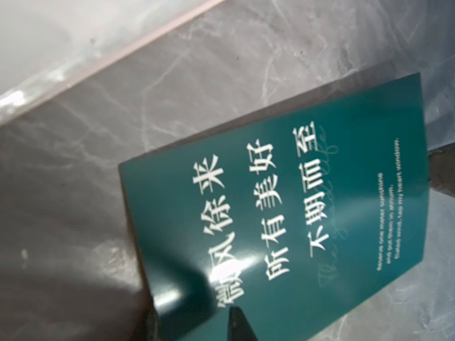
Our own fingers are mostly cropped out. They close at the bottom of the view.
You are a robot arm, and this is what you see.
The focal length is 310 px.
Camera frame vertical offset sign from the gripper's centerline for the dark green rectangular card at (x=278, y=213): Up.
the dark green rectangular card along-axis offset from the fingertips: 1 inch.
